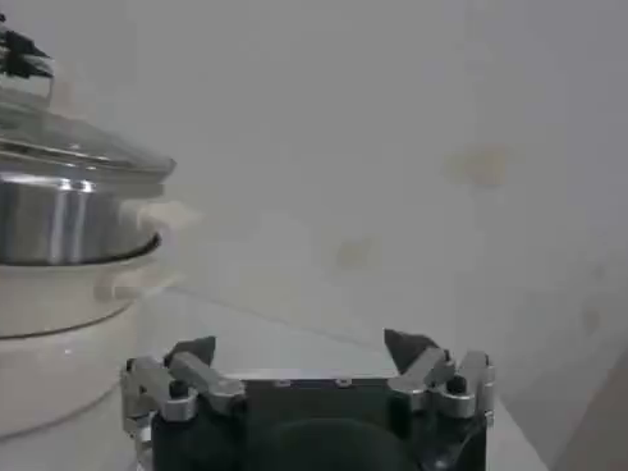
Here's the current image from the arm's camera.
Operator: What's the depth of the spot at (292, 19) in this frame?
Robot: The spot at (292, 19) has a depth from the camera of 61.9 cm.
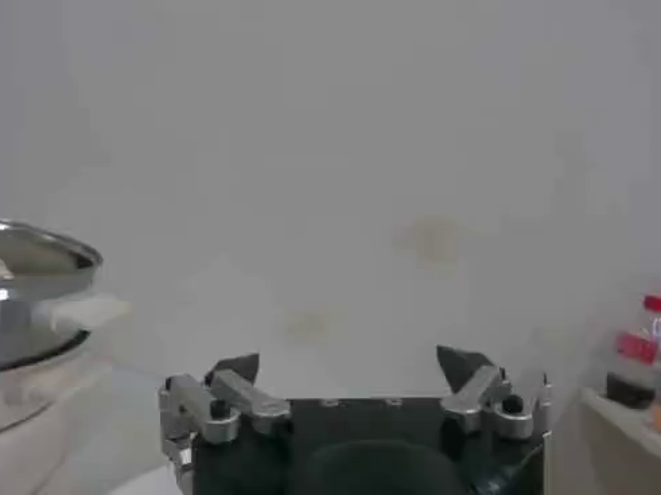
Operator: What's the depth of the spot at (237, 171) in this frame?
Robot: The spot at (237, 171) has a depth from the camera of 67.9 cm.
